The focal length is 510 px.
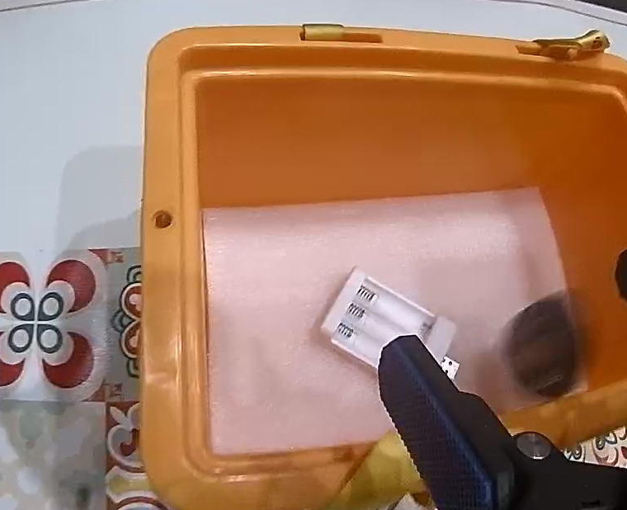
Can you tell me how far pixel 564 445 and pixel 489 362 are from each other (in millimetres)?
154

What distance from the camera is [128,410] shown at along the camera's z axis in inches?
10.73

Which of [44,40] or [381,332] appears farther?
[44,40]

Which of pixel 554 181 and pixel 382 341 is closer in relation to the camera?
pixel 382 341

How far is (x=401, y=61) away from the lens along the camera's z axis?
231 millimetres

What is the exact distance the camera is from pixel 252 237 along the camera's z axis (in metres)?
0.317

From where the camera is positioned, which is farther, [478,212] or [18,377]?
[478,212]

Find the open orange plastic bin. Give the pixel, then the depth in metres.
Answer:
(170, 170), 0.176 metres

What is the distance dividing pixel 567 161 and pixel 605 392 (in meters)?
0.202

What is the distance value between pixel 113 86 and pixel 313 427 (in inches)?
11.61

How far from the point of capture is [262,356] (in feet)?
0.958

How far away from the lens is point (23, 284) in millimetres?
288

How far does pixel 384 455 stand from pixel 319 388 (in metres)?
0.150

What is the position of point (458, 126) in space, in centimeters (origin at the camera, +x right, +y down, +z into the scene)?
(8.6, -7.0, 27.8)

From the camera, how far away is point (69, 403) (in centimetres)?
26.7

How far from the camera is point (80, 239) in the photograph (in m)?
0.308

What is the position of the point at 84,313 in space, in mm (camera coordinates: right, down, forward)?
(-139, 38, 290)

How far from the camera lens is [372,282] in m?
0.306
